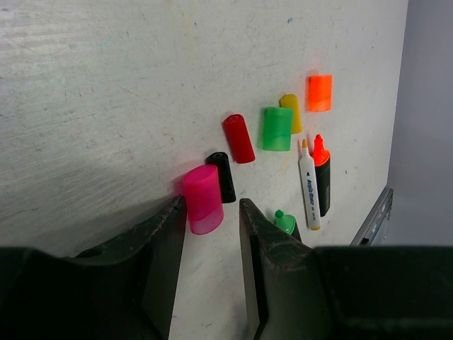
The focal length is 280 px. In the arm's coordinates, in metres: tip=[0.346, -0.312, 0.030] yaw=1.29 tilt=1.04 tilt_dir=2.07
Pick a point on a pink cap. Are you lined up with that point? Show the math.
Pink cap: at (202, 198)
Going straight down, the gripper lands at: (211, 203)
Offset right in the picture: about -0.006 m
Offset up in the picture: about 0.005 m
Picture right, in the arm's axes = (cos(yaw), sin(yaw)) = (cos(1.29), sin(1.29)) = (0.277, 0.961)
Picture up, in the arm's axes = (-sin(yaw), cos(yaw)) = (-0.961, 0.277)
Move = offset right * picture right + offset up * picture up = -0.006 * (0.277, 0.961) + 0.005 * (-0.961, 0.277) = (-0.006, -0.004) m
Goal = tip + move = (0.346, -0.312) + (-0.006, -0.004) = (0.340, -0.316) m
Length of the move = sqrt((-0.006)^2 + (-0.004)^2) = 0.007 m
Lined up (within 0.02 m)? 0.007 < 0.02, so yes
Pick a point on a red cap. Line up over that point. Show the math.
Red cap: at (238, 138)
Going straight down, the gripper lands at: (211, 203)
Offset right in the picture: about 0.032 m
Offset up in the picture: about 0.032 m
Picture right, in the arm's axes = (cos(yaw), sin(yaw)) = (cos(1.29), sin(1.29)) = (0.277, 0.961)
Picture up, in the arm's axes = (-sin(yaw), cos(yaw)) = (-0.961, 0.277)
Move = offset right * picture right + offset up * picture up = 0.032 * (0.277, 0.961) + 0.032 * (-0.961, 0.277) = (-0.022, 0.040) m
Goal = tip + move = (0.346, -0.312) + (-0.022, 0.040) = (0.324, -0.272) m
Length of the move = sqrt((-0.022)^2 + 0.040^2) = 0.046 m
Lined up to begin with (within 0.02 m)? 0.046 >= 0.02, so no
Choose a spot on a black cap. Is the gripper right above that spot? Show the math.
Black cap: at (223, 176)
Going straight down, the gripper lands at: (211, 203)
Offset right in the picture: about 0.018 m
Offset up in the picture: about 0.011 m
Picture right, in the arm's axes = (cos(yaw), sin(yaw)) = (cos(1.29), sin(1.29)) = (0.277, 0.961)
Picture up, in the arm's axes = (-sin(yaw), cos(yaw)) = (-0.961, 0.277)
Move = offset right * picture right + offset up * picture up = 0.018 * (0.277, 0.961) + 0.011 * (-0.961, 0.277) = (-0.006, 0.020) m
Goal = tip + move = (0.346, -0.312) + (-0.006, 0.020) = (0.340, -0.292) m
Length of the move = sqrt((-0.006)^2 + 0.020^2) = 0.021 m
Lined up (within 0.02 m)? 0.021 >= 0.02, so no
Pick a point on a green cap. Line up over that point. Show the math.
Green cap: at (277, 128)
Going straight down, the gripper lands at: (211, 203)
Offset right in the picture: about 0.070 m
Offset up in the picture: about 0.036 m
Picture right, in the arm's axes = (cos(yaw), sin(yaw)) = (cos(1.29), sin(1.29)) = (0.277, 0.961)
Picture up, in the arm's axes = (-sin(yaw), cos(yaw)) = (-0.961, 0.277)
Move = offset right * picture right + offset up * picture up = 0.070 * (0.277, 0.961) + 0.036 * (-0.961, 0.277) = (-0.015, 0.077) m
Goal = tip + move = (0.346, -0.312) + (-0.015, 0.077) = (0.331, -0.235) m
Length of the move = sqrt((-0.015)^2 + 0.077^2) = 0.078 m
Lined up to begin with (within 0.02 m)? 0.078 >= 0.02, so no
